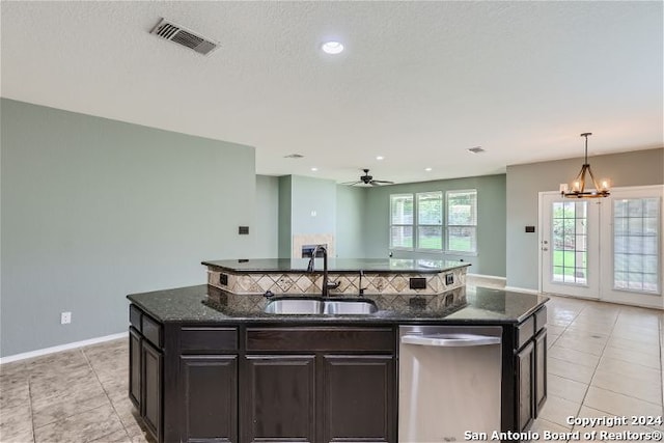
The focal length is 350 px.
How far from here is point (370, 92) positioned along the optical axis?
321cm

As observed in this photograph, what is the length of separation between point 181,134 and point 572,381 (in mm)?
5149

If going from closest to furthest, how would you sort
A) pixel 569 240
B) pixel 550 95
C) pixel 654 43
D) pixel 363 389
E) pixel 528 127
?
pixel 363 389 < pixel 654 43 < pixel 550 95 < pixel 528 127 < pixel 569 240

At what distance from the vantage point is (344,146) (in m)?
5.47

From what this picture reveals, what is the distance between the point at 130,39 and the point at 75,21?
0.97 feet

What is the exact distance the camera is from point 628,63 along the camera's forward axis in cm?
262

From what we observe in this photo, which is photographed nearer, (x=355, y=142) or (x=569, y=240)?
(x=355, y=142)

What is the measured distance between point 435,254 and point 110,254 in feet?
25.9

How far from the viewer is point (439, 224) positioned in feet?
31.8

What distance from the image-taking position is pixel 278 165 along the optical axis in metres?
7.28

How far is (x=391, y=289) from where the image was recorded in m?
2.63

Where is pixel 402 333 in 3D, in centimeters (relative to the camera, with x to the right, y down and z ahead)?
(39, 62, 194)

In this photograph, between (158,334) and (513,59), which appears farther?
(513,59)

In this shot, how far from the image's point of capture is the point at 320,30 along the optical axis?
221cm

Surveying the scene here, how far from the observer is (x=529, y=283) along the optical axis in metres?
6.93

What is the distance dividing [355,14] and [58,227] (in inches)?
146

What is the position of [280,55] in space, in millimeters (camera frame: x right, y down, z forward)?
(-370, -1195, 2521)

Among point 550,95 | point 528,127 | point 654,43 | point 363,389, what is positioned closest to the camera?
point 363,389

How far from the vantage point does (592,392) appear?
285 cm

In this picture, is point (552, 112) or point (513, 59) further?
point (552, 112)

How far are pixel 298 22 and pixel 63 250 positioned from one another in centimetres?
349

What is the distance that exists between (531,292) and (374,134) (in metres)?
4.68

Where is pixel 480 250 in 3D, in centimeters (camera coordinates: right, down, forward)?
(378, 74, 890)
